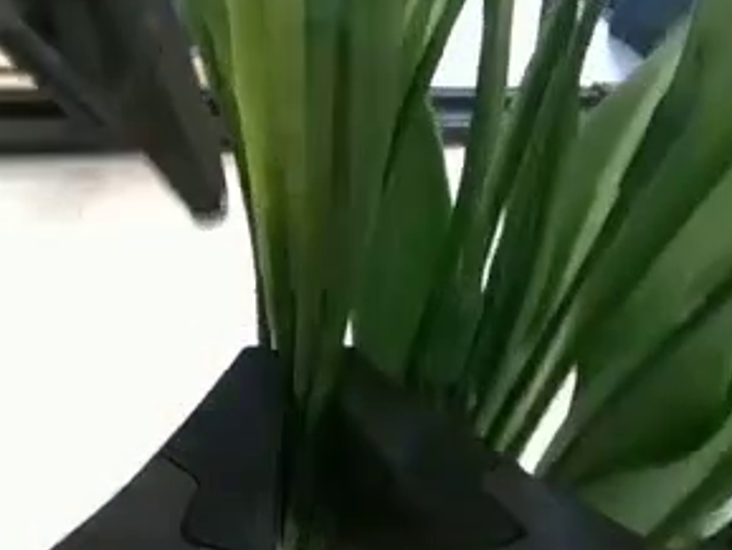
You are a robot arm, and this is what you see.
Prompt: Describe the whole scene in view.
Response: Several long green stems and leaves fill the middle and right of the photo, in front of a very bright white surface. Black gripper parts are at the bottom, with the stems reaching down to them. A dark, blurry bar-shaped object angles in at the upper left.

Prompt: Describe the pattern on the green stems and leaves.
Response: They have lengthwise streaks in lighter and darker green.

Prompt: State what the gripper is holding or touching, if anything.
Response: The black gripper appears to be holding green stems between its fingers.

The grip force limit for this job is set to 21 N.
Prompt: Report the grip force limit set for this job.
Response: The grip force limit is 21 N.

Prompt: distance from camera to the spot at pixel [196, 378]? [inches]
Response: roughly 16.0 inches

